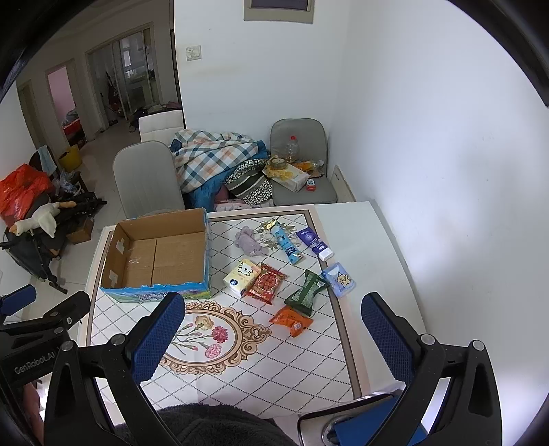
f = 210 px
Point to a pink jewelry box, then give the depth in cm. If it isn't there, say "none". none
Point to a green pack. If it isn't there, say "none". [305, 292]
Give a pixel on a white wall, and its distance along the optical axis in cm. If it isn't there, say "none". [446, 172], 43.3 centimetres
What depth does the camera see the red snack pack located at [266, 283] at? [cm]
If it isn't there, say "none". 57.6 centimetres.
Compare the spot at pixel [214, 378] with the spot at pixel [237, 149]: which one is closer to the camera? The spot at pixel [214, 378].
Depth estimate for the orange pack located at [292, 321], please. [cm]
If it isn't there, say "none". 50.2 centimetres.
